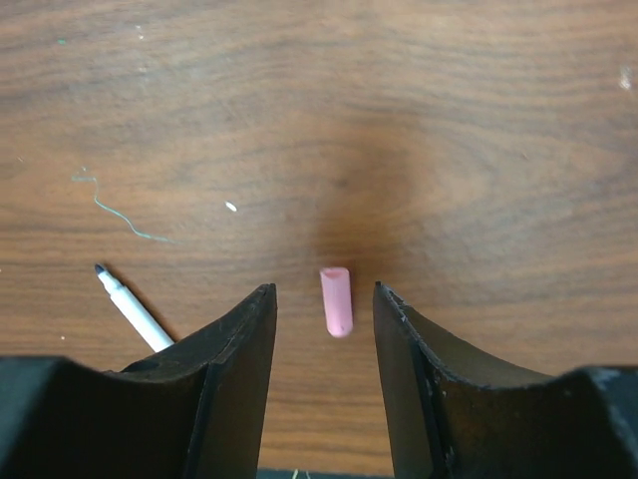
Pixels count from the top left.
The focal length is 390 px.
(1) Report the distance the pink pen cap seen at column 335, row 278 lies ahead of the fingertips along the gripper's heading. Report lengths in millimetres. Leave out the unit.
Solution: 22
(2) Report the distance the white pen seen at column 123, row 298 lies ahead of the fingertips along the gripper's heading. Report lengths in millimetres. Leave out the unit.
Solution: 23
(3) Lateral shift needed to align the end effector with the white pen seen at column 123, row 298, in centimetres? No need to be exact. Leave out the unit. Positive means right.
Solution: -10
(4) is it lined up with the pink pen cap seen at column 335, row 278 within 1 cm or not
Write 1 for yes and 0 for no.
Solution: 0
